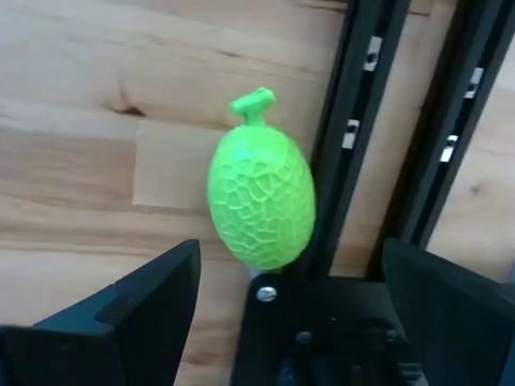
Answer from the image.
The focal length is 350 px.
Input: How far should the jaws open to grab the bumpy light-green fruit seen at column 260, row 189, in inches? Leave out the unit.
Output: 1.8
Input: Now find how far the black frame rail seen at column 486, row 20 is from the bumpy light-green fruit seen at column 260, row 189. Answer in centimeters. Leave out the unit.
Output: 13.0
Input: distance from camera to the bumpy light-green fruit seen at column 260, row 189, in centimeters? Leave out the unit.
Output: 13.9
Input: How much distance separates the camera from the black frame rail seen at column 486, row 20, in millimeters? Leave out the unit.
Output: 157
